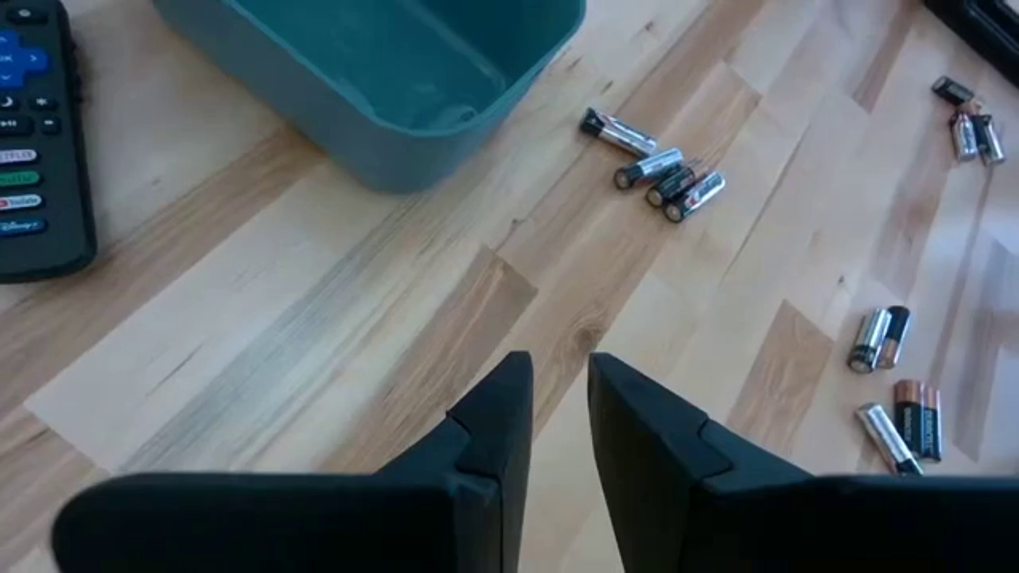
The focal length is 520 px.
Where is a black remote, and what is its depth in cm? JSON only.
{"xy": [48, 225], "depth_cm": 20.0}
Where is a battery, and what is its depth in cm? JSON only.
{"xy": [599, 124], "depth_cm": 32.3}
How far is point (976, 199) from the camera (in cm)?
44.9
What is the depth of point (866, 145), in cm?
42.4
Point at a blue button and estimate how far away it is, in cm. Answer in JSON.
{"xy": [16, 228], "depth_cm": 19.5}
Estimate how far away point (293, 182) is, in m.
0.257
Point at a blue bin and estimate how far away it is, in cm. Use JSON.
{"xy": [398, 77], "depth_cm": 29.3}
